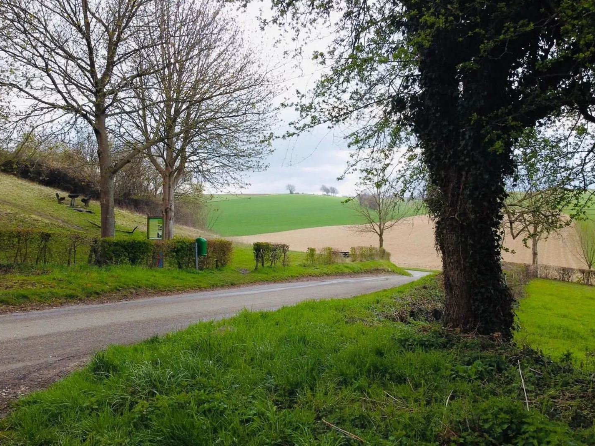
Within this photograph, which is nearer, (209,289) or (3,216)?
(209,289)

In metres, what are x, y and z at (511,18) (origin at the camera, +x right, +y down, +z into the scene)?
(2.87, -2.75, 5.01)

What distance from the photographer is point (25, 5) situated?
11.3 meters

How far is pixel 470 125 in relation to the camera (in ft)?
17.4

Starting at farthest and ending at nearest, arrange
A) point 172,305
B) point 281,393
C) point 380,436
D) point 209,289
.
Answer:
point 209,289 > point 172,305 > point 281,393 > point 380,436

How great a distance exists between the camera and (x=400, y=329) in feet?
18.0

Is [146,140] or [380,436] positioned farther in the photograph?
[146,140]

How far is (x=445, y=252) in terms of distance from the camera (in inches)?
241

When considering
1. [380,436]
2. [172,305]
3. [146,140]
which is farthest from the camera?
[146,140]

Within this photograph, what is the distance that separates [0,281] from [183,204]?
24.2 m

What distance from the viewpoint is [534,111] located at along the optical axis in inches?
211

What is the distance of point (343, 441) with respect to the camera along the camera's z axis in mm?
2853

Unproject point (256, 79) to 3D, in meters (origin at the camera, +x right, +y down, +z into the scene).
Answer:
(-1.81, -6.24, 15.88)

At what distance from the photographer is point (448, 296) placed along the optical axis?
5939mm

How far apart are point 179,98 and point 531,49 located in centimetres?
1162

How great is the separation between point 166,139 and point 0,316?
9.14 meters

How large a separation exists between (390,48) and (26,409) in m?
6.87

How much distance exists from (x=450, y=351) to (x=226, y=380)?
2693 mm

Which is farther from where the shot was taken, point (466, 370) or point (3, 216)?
point (3, 216)

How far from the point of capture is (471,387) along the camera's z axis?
3.57m

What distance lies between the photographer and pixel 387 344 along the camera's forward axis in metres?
4.59

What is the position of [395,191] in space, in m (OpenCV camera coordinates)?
(2.12, -0.69, 8.01)

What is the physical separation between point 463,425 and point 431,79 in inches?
192
